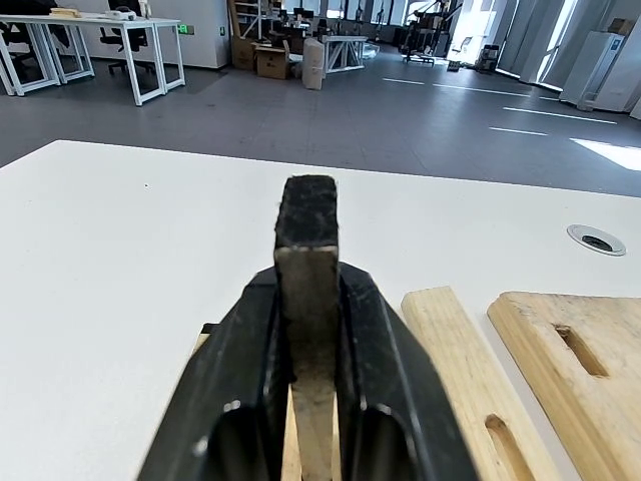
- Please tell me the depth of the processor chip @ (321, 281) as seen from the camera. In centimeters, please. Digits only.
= processor chip not visible
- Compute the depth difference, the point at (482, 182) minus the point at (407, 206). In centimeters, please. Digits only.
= 7.1
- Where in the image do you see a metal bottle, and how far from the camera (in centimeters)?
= not visible
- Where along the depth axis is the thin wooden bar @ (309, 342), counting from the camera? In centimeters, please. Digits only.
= 7.2
